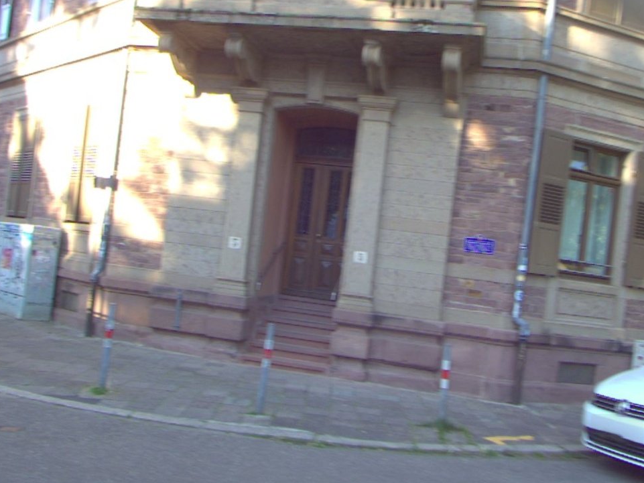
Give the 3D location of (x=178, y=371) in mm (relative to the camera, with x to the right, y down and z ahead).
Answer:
(-1940, 1710, 9027)

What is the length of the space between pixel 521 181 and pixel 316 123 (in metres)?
3.71

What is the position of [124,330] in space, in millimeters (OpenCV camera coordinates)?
(-3127, 1376, 10653)

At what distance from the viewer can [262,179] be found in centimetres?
1031

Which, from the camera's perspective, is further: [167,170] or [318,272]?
[318,272]

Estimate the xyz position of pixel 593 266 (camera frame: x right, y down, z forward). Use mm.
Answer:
(4456, 408, 10645)

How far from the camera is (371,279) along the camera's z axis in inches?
379

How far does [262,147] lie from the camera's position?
10.3 metres

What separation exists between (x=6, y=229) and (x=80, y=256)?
1802 millimetres

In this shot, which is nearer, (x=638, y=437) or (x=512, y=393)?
(x=638, y=437)

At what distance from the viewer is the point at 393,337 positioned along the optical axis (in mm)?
9572

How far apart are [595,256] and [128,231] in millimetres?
7602

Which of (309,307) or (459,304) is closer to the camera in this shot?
(459,304)

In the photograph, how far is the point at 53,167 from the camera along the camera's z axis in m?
12.8

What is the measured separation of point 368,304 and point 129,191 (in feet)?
14.1

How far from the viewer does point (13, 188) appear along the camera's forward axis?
46.0 feet

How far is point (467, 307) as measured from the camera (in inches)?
372

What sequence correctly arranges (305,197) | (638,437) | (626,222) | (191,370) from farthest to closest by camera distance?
(305,197) > (626,222) > (191,370) > (638,437)

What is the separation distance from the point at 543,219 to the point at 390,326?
2.66 m

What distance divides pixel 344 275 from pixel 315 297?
1653 mm

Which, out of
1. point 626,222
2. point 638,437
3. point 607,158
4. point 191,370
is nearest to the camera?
point 638,437

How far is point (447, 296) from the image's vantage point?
31.3 feet

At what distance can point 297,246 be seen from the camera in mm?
11571
